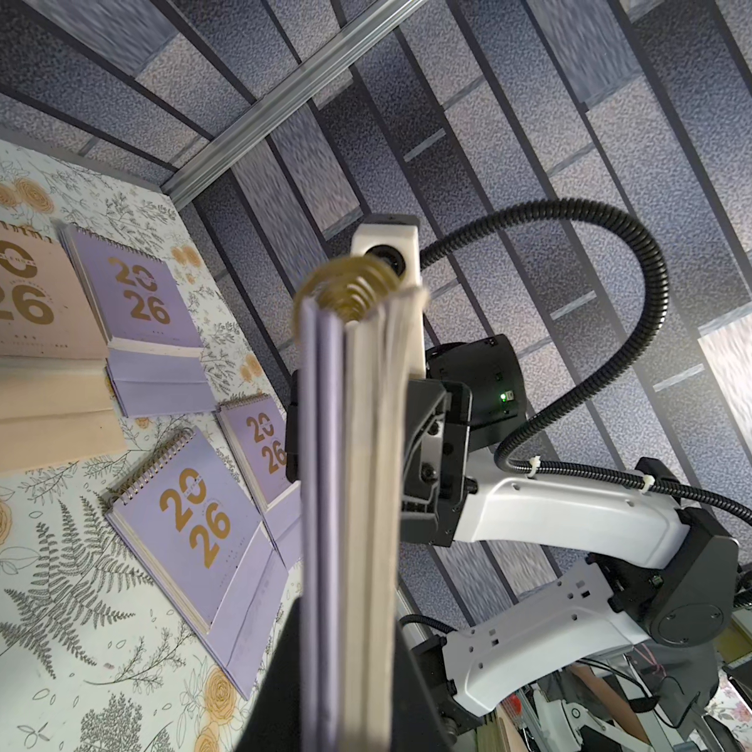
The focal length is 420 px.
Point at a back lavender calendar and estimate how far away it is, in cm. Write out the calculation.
Position in the image: (184, 518)
Edge pixels: (148, 467), (270, 628)
Apparent size = sqrt((270 - 148)**2 + (628 - 467)**2) = 202 px
True size ~ 21.6 cm
Depth = focal length * true size / apparent size = 420 * 21.6 / 202 = 44.9 cm
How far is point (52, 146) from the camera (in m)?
0.534
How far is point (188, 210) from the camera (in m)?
0.809
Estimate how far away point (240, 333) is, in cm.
73.3
